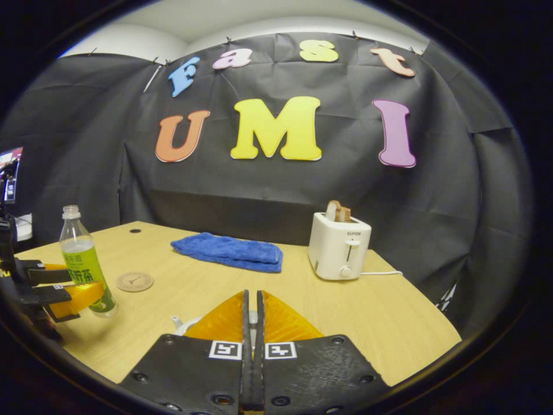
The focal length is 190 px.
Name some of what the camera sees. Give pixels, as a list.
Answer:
- teapot (183, 329)

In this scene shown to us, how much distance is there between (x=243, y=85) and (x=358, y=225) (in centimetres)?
80.0

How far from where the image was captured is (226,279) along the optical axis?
390 millimetres

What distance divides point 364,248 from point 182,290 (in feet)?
1.404

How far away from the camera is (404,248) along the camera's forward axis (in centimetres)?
55.4

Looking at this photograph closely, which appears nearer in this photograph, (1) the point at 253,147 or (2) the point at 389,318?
(2) the point at 389,318

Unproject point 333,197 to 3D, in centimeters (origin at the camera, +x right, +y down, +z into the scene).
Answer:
(19.8, -3.8, 60.7)

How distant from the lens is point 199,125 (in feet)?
2.335

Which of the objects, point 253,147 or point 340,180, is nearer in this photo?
point 340,180

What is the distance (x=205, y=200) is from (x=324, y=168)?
486 millimetres

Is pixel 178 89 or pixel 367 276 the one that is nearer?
pixel 367 276

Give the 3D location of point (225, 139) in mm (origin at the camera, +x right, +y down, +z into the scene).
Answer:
(-204, -323, 685)

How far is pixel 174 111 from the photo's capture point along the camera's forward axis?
0.737m

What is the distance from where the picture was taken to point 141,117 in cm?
76.3

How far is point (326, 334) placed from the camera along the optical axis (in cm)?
22.0

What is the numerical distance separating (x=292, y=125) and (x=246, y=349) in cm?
70.4

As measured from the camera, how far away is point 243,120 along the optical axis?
0.663 m

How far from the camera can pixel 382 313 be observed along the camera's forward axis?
0.257 meters
